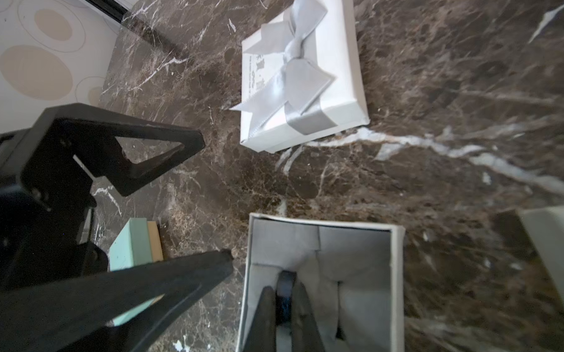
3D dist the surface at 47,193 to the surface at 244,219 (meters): 0.109
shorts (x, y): No shorts visible.
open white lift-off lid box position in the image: 394,282
